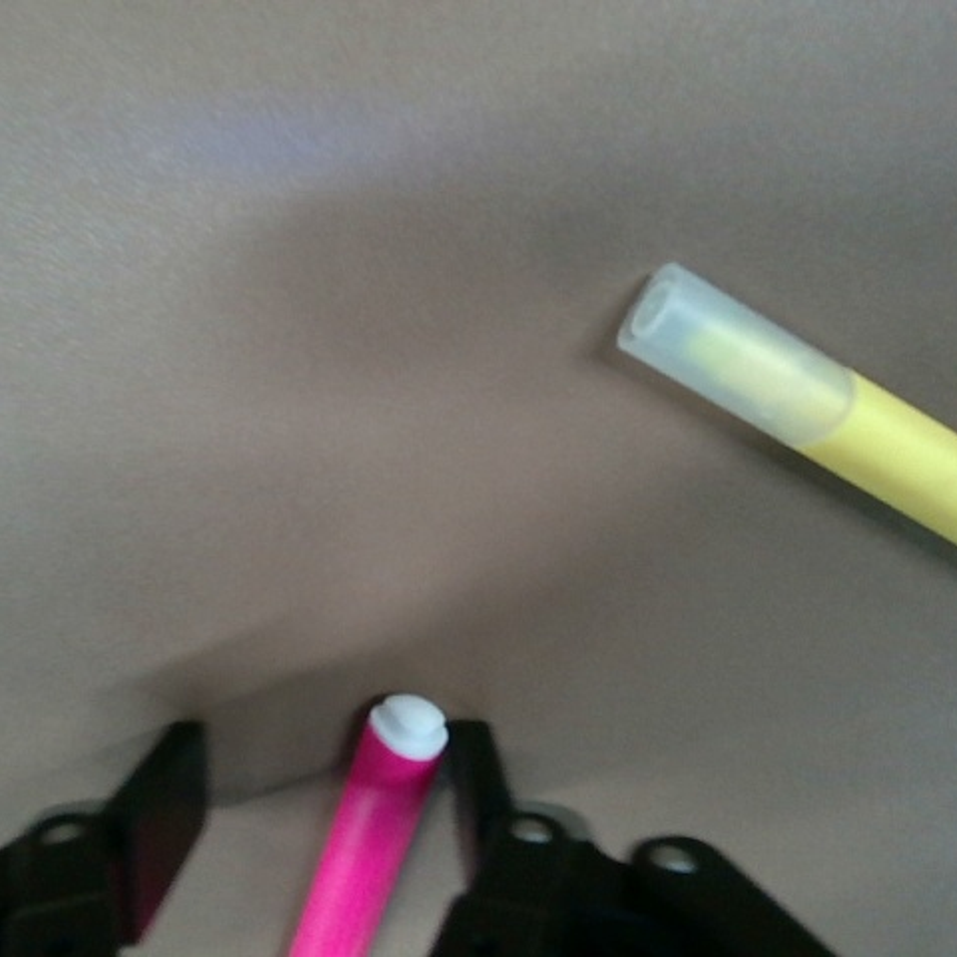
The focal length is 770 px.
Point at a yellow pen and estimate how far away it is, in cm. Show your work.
Position in the image: (690, 329)
Opposite edges: (814, 459), (861, 378)
Apparent size = √((861 - 814)² + (459 - 378)²) = 94 px
Physical size ≈ 1.5 cm
Distance from the camera = focal length · physical size / apparent size = 770 · 1.5 / 94 = 12.3 cm
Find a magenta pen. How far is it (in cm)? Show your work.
Position in the image: (403, 738)
Opposite edges: (335, 819), (408, 846)
Apparent size = √((408 - 335)² + (846 - 819)²) = 78 px
Physical size ≈ 1.5 cm
Distance from the camera = focal length · physical size / apparent size = 770 · 1.5 / 78 = 14.8 cm
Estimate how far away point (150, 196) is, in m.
0.124
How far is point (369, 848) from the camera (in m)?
0.148
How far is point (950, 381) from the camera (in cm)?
13.2
